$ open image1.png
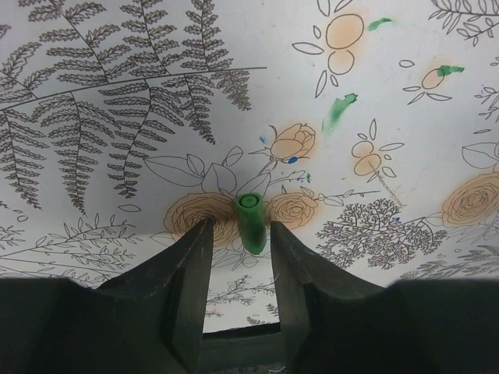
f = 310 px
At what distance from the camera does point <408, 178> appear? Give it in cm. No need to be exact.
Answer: 15 cm
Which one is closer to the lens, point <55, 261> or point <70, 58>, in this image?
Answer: point <70, 58>
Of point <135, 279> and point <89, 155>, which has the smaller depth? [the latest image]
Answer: point <135, 279>
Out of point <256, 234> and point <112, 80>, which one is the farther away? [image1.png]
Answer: point <256, 234>
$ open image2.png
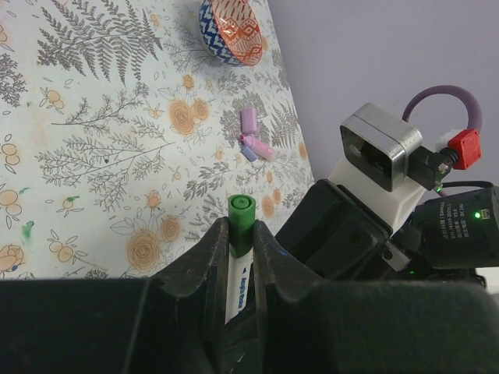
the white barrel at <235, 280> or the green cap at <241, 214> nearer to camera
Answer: the green cap
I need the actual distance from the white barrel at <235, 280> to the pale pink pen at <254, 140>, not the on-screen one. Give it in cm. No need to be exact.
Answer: 36 cm
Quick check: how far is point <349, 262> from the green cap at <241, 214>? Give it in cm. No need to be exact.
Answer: 9 cm
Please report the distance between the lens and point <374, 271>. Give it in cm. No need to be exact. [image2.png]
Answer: 20 cm
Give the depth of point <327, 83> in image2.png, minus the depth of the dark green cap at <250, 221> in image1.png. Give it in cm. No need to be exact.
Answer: 54 cm
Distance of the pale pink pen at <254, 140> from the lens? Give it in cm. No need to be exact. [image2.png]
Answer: 50 cm
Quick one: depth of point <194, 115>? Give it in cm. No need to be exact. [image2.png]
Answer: 41 cm
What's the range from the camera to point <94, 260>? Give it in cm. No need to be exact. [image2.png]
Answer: 27 cm
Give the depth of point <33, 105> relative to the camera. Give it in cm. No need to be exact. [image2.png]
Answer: 25 cm
